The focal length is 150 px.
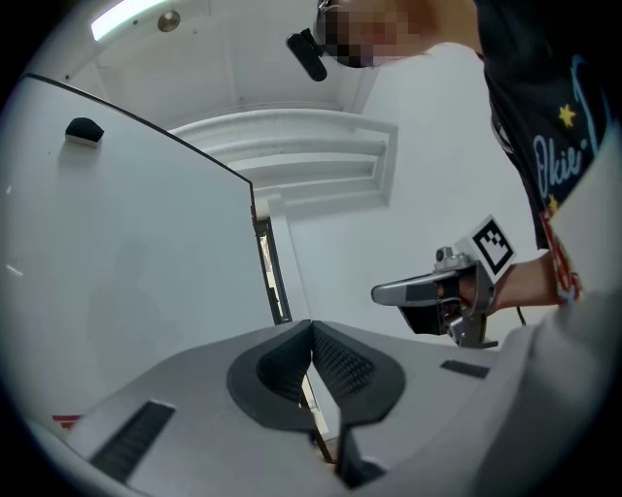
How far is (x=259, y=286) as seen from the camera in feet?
1.835

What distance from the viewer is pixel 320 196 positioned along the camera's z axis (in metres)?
1.148

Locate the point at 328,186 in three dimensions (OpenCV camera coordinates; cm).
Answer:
(15.0, -53.2, 119.5)

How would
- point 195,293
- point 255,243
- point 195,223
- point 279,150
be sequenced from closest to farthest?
point 195,293 < point 195,223 < point 255,243 < point 279,150

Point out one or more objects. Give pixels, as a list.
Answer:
- whiteboard (126,262)

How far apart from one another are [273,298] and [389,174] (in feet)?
4.276

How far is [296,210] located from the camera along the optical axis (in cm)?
108.0

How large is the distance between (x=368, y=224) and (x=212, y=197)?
1.079m

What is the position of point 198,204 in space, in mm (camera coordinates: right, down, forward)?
(-381, -152, 418)

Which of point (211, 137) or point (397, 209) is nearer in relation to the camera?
point (211, 137)

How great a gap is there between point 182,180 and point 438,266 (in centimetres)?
70.2

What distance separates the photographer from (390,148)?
0.985 metres

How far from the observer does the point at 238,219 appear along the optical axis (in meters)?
0.576

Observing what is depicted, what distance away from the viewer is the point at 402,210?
1.078 meters

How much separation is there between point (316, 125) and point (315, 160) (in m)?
0.308

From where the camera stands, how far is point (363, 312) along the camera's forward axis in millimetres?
936

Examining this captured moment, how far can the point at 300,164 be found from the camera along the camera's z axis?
1079mm

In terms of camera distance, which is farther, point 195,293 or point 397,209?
point 397,209
